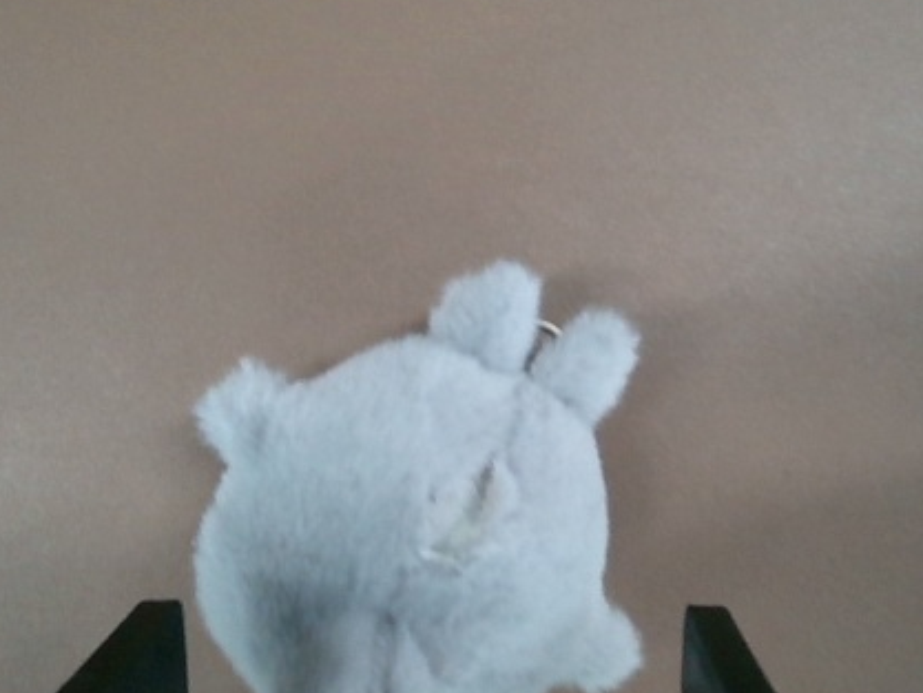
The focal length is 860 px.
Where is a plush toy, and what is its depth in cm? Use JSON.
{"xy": [403, 541], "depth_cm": 15.9}
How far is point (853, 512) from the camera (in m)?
0.226
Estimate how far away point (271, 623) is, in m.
0.159
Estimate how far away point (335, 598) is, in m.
0.156
